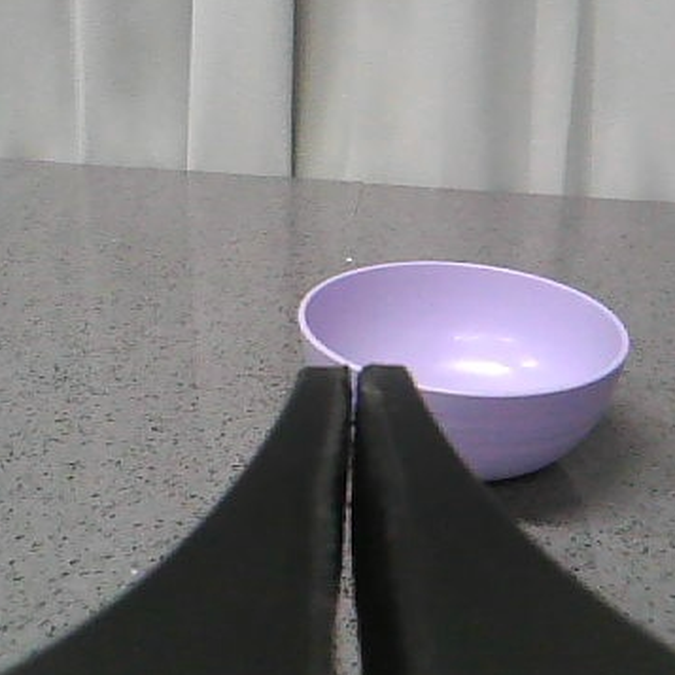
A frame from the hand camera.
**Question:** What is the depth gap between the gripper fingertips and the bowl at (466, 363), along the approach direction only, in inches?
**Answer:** 10.8

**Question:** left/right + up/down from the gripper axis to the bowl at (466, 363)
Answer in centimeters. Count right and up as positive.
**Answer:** +5.2, -15.4

